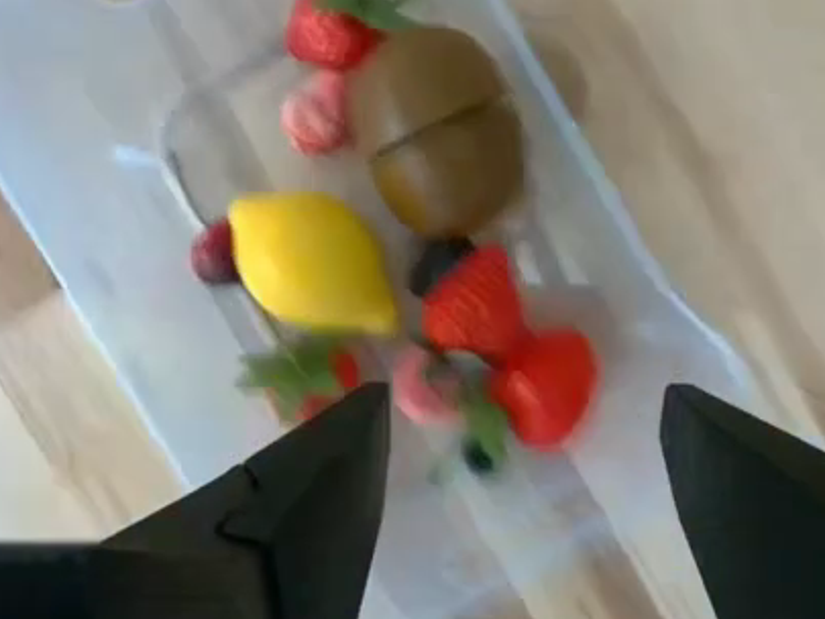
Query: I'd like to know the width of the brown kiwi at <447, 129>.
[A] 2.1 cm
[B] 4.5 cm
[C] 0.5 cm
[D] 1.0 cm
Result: [B]
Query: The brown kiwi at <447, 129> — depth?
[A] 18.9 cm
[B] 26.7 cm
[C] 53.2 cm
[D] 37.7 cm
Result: [A]
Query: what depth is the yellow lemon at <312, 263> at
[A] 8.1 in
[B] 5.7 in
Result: [A]
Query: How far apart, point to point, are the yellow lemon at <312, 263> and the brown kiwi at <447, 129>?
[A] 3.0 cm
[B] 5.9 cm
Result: [B]
